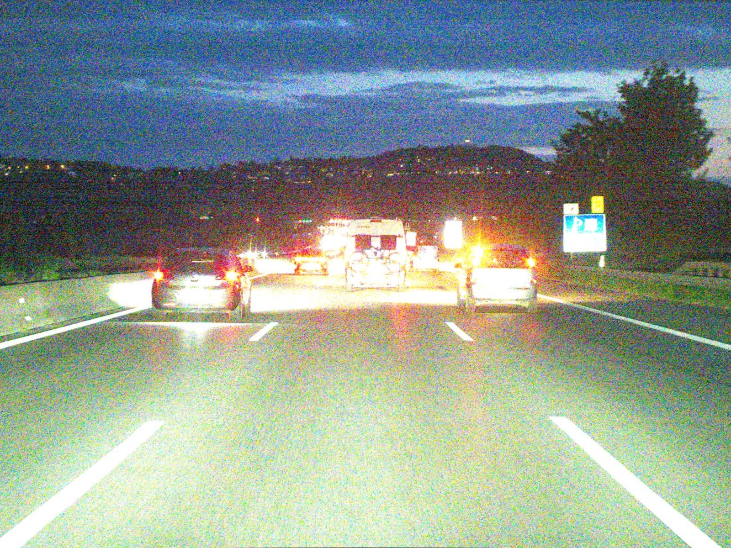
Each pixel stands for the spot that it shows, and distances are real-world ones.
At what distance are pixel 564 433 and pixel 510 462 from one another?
1801 millimetres

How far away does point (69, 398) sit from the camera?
15488 mm

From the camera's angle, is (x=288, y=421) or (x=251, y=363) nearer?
(x=288, y=421)

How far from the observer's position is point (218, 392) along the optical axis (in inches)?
646

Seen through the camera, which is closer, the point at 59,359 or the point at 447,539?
the point at 447,539

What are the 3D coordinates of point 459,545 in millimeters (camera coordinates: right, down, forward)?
(489, 1400, 8115)

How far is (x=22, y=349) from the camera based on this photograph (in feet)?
74.3

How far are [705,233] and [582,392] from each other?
53432 millimetres

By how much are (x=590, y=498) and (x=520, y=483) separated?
737 mm

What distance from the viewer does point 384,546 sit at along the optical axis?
804cm

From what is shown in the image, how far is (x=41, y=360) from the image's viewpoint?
66.3 feet

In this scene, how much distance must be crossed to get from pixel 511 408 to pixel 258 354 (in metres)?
7.71

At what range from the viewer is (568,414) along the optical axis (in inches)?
572

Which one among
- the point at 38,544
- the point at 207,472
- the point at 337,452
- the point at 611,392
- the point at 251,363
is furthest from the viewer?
the point at 251,363

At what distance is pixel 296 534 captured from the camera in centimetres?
836

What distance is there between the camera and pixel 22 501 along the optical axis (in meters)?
9.29

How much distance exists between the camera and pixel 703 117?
7891cm

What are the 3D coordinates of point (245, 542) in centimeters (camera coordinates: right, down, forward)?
(-63, 139, 817)

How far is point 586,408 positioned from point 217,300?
14.9 m

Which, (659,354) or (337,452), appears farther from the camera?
(659,354)

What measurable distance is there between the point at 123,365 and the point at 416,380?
4.09 meters

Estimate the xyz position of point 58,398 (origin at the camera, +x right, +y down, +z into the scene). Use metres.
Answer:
(-3.05, 1.23, 15.54)

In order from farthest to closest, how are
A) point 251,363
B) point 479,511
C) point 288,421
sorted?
point 251,363
point 288,421
point 479,511
